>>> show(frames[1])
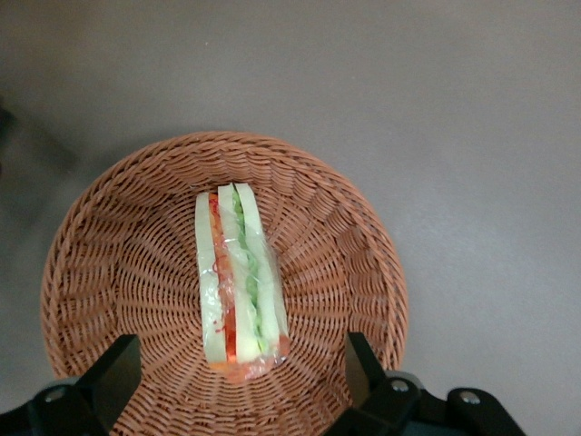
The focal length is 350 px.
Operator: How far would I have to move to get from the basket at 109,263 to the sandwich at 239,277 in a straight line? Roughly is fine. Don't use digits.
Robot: six inches
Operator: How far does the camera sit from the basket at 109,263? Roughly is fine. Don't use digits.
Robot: twelve inches
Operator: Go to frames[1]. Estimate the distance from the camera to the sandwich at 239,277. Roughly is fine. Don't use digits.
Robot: nine inches
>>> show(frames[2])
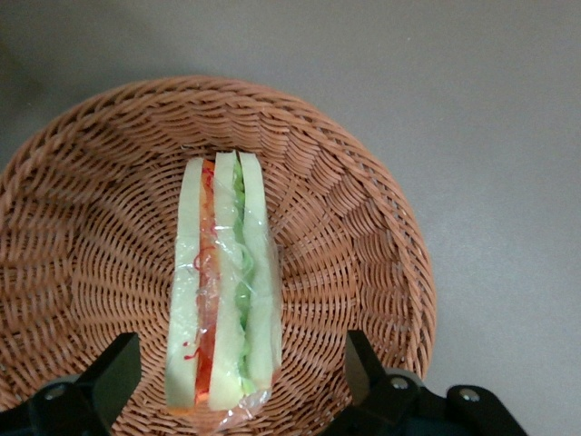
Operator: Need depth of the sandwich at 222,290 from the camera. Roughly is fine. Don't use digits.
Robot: six inches
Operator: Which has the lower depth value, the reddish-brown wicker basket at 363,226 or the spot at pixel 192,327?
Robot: the spot at pixel 192,327
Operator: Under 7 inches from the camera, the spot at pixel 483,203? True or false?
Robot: false
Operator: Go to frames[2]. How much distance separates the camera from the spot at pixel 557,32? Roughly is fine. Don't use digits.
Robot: ten inches
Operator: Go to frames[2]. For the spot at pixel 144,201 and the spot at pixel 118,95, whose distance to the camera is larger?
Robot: the spot at pixel 144,201
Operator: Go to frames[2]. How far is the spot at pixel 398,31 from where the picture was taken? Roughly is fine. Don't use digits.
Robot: ten inches
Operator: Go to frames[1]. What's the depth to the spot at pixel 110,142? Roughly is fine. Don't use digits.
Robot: thirteen inches
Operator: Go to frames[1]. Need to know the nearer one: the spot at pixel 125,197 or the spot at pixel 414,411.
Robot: the spot at pixel 414,411
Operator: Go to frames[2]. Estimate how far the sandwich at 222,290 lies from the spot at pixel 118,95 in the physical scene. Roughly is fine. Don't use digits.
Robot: five inches
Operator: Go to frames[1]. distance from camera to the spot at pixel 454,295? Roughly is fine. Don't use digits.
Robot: thirteen inches
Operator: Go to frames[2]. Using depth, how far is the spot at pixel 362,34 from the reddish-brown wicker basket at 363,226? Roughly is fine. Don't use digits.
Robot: five inches
